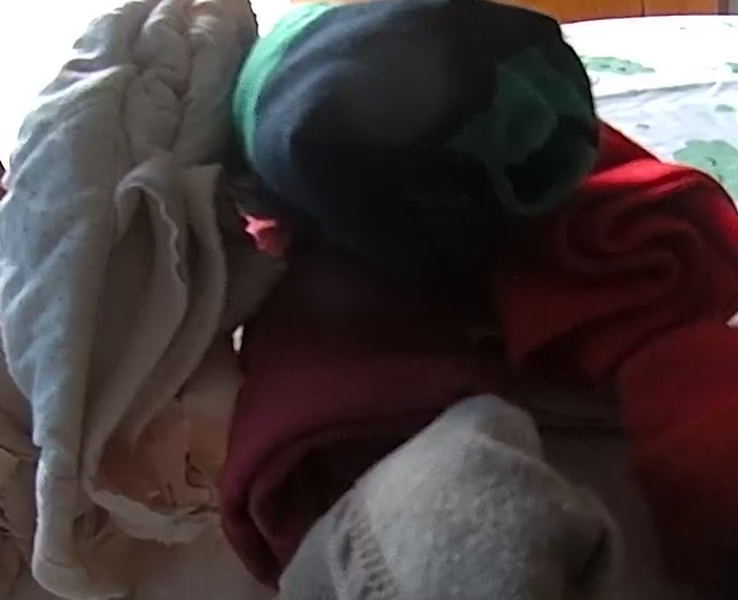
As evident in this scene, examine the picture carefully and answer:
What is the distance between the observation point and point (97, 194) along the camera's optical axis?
129 mm

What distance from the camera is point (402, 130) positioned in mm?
105

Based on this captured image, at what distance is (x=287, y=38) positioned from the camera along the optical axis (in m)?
0.121

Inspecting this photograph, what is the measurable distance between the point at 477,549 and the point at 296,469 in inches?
2.02

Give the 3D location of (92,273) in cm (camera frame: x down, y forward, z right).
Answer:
(-0.8, 12.9, -5.9)

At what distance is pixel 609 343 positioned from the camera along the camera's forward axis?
125 millimetres

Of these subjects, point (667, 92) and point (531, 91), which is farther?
point (667, 92)

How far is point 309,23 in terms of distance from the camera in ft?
0.391

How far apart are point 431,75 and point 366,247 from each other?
0.035m

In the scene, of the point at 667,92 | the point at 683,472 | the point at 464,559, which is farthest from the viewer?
the point at 667,92

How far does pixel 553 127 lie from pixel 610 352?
0.047 m

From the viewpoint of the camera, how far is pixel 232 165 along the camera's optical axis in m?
0.141

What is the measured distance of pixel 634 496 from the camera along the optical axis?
0.138 m

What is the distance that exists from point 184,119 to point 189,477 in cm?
8.5

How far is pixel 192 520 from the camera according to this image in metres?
0.142

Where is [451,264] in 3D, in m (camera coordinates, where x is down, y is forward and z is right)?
(-0.007, 0.130, 0.016)

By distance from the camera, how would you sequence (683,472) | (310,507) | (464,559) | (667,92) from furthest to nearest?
(667,92) → (310,507) → (683,472) → (464,559)

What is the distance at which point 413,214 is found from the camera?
0.382 ft

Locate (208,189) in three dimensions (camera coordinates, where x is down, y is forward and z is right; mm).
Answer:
(-25, 134, -34)

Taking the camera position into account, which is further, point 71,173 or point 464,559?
point 71,173

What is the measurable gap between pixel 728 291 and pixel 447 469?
81 mm

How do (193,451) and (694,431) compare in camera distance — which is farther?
(193,451)

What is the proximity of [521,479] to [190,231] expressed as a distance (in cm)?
8.7
